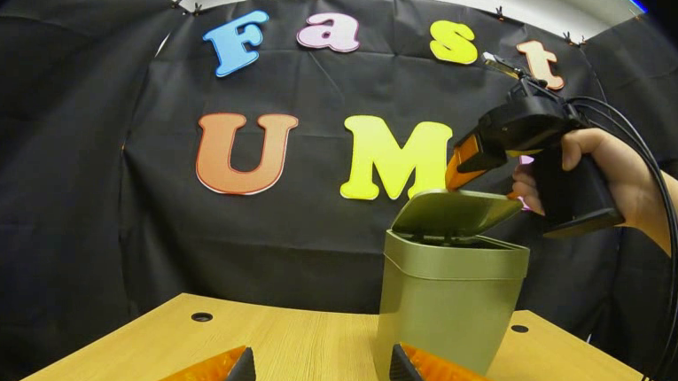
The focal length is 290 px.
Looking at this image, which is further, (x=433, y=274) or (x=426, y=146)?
(x=426, y=146)

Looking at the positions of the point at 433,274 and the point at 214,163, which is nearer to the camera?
the point at 433,274

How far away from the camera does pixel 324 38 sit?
84.5cm

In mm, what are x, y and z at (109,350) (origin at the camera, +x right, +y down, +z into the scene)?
(-402, 292, 290)

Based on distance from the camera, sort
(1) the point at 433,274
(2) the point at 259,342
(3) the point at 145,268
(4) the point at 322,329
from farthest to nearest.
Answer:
(3) the point at 145,268 → (4) the point at 322,329 → (2) the point at 259,342 → (1) the point at 433,274

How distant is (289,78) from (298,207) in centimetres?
45.8

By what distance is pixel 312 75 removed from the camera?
0.82 metres

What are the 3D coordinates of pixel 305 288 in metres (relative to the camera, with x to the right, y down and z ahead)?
(-0.088, 0.289, 0.696)

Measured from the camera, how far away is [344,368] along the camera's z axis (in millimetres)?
387

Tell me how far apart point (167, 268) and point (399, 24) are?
1204 mm

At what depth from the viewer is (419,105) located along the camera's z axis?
2.693 feet

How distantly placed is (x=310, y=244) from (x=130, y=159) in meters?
0.62

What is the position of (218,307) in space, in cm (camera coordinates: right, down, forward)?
(-29.7, 31.8, 59.3)

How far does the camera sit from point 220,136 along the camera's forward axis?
2.459 ft

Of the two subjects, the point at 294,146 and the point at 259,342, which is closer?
the point at 259,342

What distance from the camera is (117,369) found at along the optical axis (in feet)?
0.82

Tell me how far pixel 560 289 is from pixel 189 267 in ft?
3.85

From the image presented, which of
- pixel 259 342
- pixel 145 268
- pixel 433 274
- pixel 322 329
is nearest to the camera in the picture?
pixel 433 274

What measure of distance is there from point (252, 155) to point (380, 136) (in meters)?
0.36

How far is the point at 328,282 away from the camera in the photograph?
0.70 m

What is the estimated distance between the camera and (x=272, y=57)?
816mm

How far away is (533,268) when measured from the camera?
722 mm

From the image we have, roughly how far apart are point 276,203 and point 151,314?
45.0 centimetres
